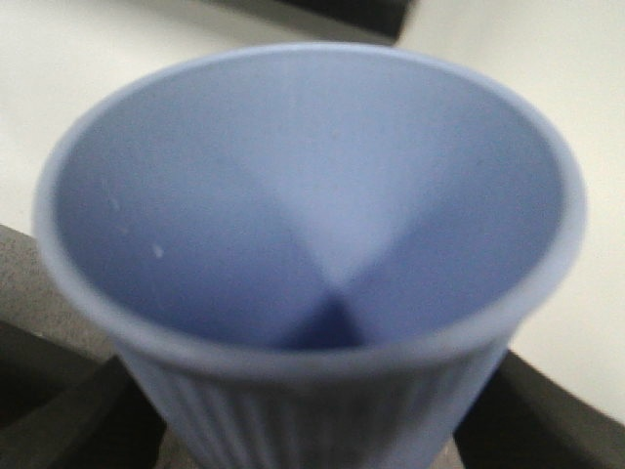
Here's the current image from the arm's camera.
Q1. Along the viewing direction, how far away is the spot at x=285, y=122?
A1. 0.121 meters

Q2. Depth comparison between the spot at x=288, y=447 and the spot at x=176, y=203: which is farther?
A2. the spot at x=176, y=203

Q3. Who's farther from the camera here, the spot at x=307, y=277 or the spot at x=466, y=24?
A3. the spot at x=466, y=24

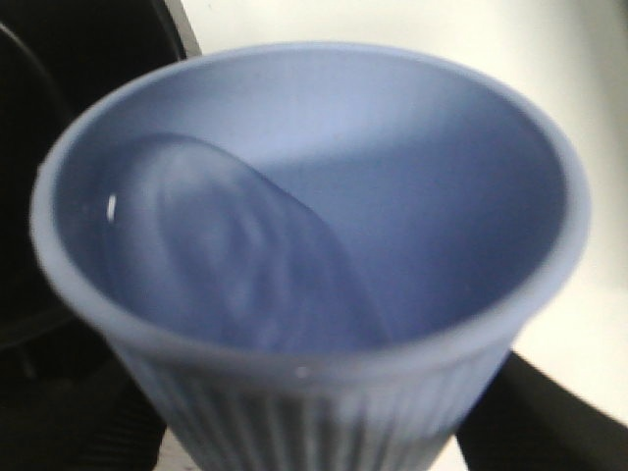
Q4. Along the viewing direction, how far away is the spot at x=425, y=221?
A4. 0.125 meters

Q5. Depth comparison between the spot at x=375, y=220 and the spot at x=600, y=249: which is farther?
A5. the spot at x=600, y=249

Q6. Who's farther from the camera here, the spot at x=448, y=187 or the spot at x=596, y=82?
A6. the spot at x=596, y=82

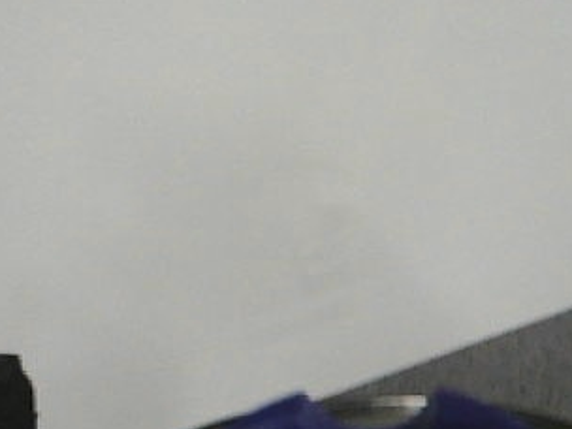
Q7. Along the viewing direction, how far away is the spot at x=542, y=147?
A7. 0.466 meters

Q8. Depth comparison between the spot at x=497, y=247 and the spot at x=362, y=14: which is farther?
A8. the spot at x=497, y=247

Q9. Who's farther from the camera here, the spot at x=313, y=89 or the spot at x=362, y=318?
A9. the spot at x=362, y=318

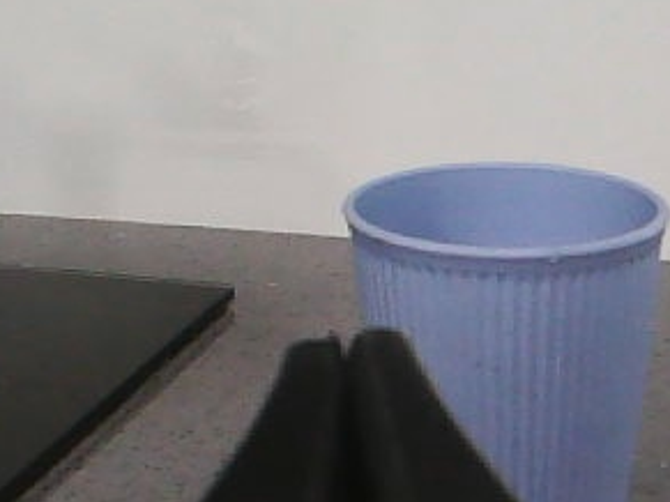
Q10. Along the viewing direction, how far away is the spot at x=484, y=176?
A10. 0.334 meters

